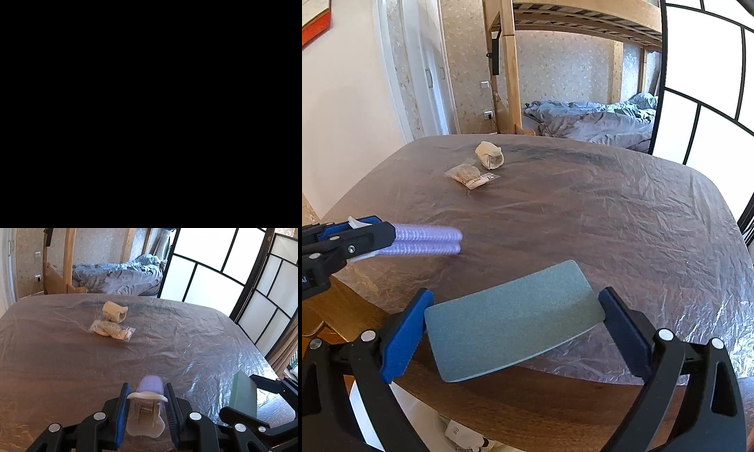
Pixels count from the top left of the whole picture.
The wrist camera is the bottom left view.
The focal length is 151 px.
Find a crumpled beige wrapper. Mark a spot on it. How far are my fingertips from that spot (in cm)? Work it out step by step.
Where the fingertips would meet: pixel (145, 392), depth ≈ 13.1 cm
Crumpled beige wrapper: pixel (114, 311), depth ≈ 27.0 cm
Forward = object depth - fingertip depth = 27.0 - 13.1 = 13.9 cm
Right of the fingertips ≈ -5.9 cm
Down from the fingertips ≈ -11.2 cm
Total distance = √(forward² + right² + down²) = √(13.9² + (-5.9)² + (-11.2)²) = 18.8 cm
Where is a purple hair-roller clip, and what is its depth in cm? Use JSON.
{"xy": [149, 386], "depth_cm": 11.1}
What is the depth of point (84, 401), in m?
0.16
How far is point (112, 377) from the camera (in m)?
0.20
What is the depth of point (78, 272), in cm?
161.5
